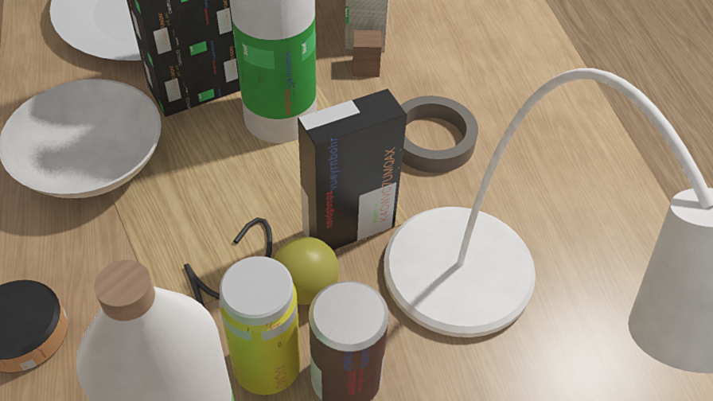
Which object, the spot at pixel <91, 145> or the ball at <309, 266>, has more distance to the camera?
the spot at pixel <91, 145>
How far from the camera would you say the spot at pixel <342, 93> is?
0.965 m
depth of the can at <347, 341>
0.612 m
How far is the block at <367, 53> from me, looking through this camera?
0.955 m
